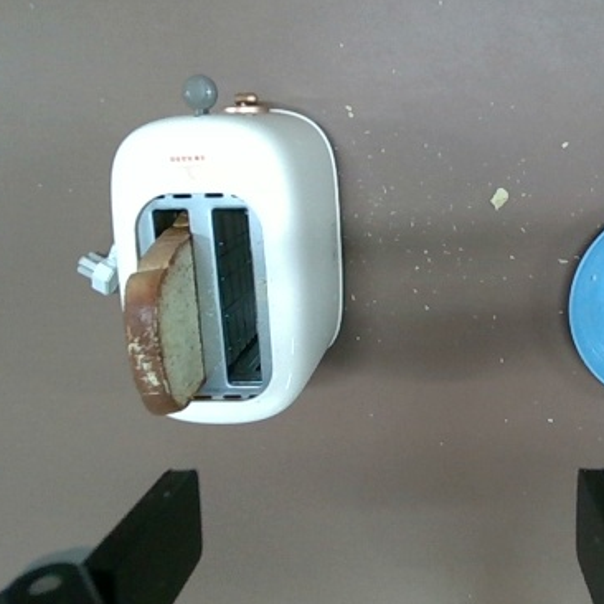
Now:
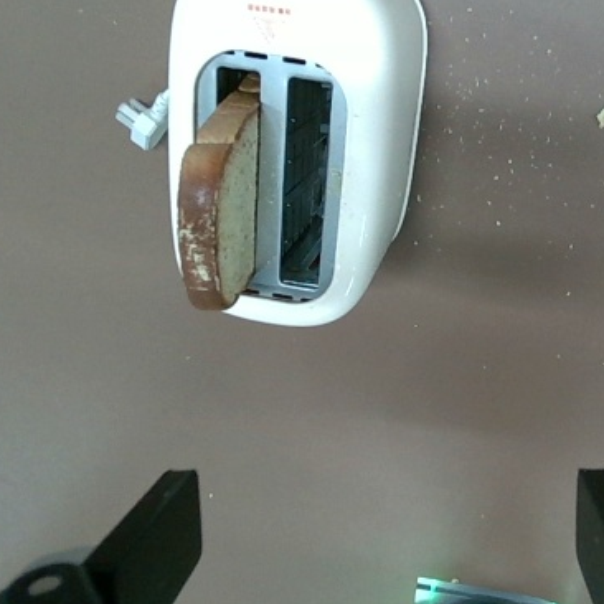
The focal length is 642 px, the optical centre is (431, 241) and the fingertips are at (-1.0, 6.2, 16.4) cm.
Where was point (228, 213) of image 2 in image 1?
[171, 326]
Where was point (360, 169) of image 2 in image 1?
[281, 273]
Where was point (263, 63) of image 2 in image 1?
[188, 201]
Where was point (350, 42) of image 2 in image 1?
[257, 172]
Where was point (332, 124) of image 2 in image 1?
[252, 241]
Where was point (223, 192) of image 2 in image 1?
[163, 308]
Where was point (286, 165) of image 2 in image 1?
[220, 282]
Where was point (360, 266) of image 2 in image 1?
[296, 358]
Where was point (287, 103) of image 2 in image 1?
[213, 230]
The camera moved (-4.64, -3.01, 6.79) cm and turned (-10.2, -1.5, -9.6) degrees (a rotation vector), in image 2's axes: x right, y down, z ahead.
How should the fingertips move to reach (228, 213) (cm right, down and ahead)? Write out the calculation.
In image 1: (171, 326)
Lens distortion: small
Corrected for the turn = (171, 326) rotated by (10.2, 1.5, 9.6) degrees = (190, 169)
Disparity in y = 169 - 213 = -44 px
Pixels from centre = 169 - 241 = -72 px
Depth = (focal length * move down - pixels from centre * move ahead) / disparity = (642 * (-3.01) - (-72) * 6.79) / (-44) = (-1932.42 - (-488.88)) / (-44) = -1443.54 / (-44) = 32.8 cm
Right of the camera = (x - centre x) * depth / focal length = (228 - 431) * 32.8 / 642 = -10.4 cm
Down from the camera = (y - centre y) * depth / focal length = (213 - 241) * 32.8 / 642 = -1.4 cm
From the fingertips = (right, down, depth) - fingertips = (-10.4, -1.4, 32.8) - (-1.0, 6.2, 16.4) = (-9.4, -7.6, 16.4) cm
Would closing now pinch that exact spot? no
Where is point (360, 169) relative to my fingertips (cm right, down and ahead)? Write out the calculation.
In image 1: (281, 273)
Lens distortion: small
Corrected for the turn = (281, 273) rotated by (10.2, 1.5, 9.6) degrees = (303, 135)
Disparity in x = 303 - 360 = -57 px
Pixels from centre = 303 - 431 = -128 px
Depth = (focal length * move right - pixels from centre * move ahead) / disparity = (642 * (-4.64) - (-128) * 6.79) / (-57) = (-2978.88 - (-869.12)) / (-57) = -2109.76 / (-57) = 37.0 cm
Right of the camera = (x - centre x) * depth / focal length = (360 - 431) * 37.0 / 642 = -4.1 cm
Down from the camera = (y - centre y) * depth / focal length = (169 - 241) * 37.0 / 642 = -4.1 cm
From the fingertips = (right, down, depth) - fingertips = (-4.1, -4.1, 37.0) - (-1.0, 6.2, 16.4) = (-3.1, -10.3, 20.6) cm
Would closing now pinch that exact spot? no
